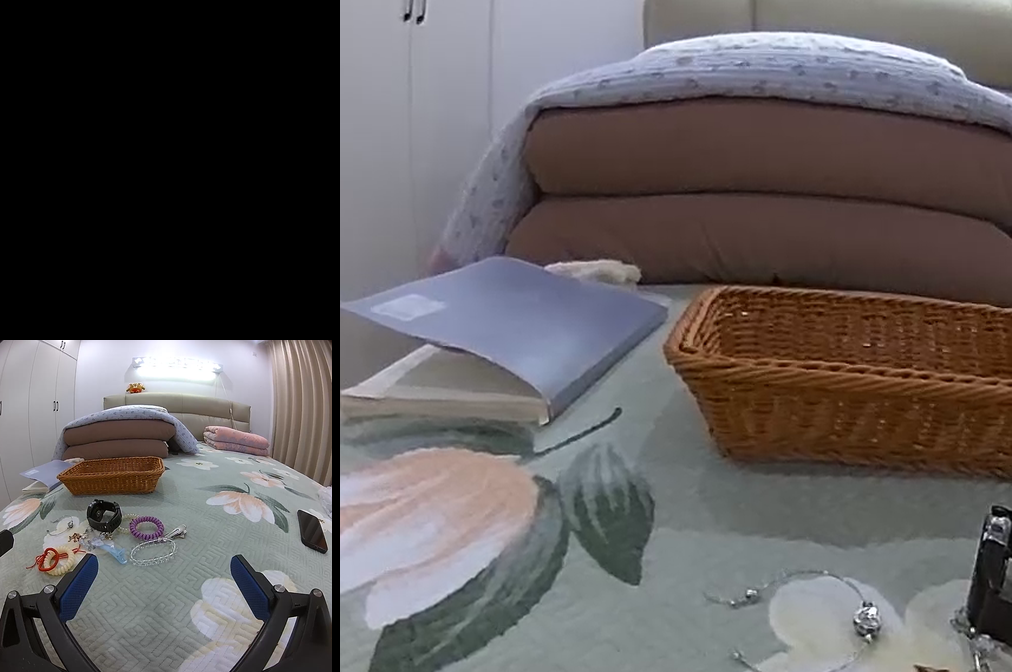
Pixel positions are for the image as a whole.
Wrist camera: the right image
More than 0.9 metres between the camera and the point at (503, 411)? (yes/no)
No.
